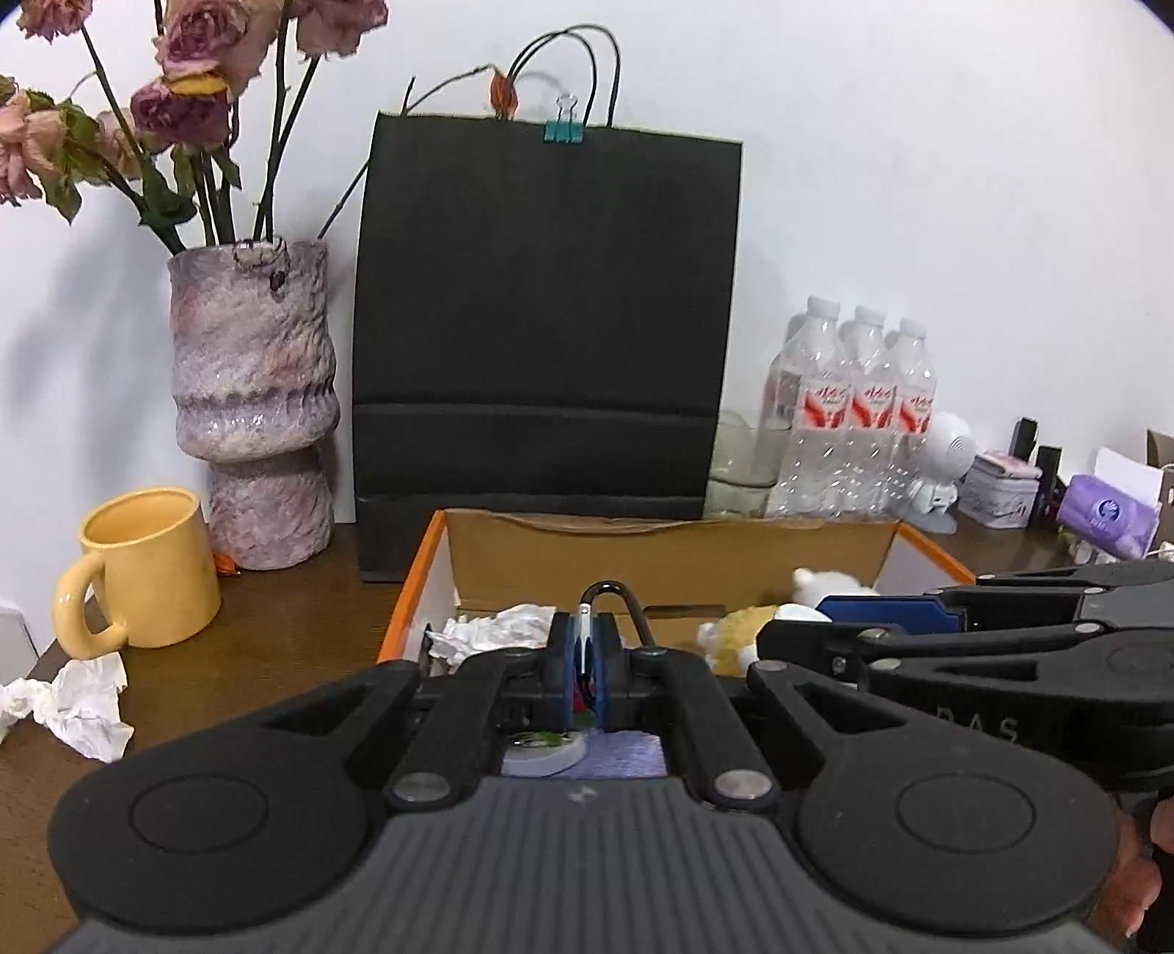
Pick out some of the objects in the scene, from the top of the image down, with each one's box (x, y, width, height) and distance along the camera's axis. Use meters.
1. teal binder clip: [544, 94, 40, 50], 0.311 m
2. black paper bag: [353, 115, 388, 465], 0.349 m
3. gray ceramic vase: [169, 241, 171, 328], 0.304 m
4. clear plastic bottle: [759, 297, 91, 220], 0.467 m
5. clear plastic bottle: [842, 307, 55, 210], 0.494 m
6. clear plastic bottle: [886, 318, 51, 197], 0.491 m
7. yellow mug: [52, 488, 169, 172], 0.248 m
8. cardboard box: [379, 509, 595, 152], 0.339 m
9. yellow plush toy: [697, 568, 179, 109], 0.264 m
10. crumpled white tissue: [429, 604, 126, 65], 0.241 m

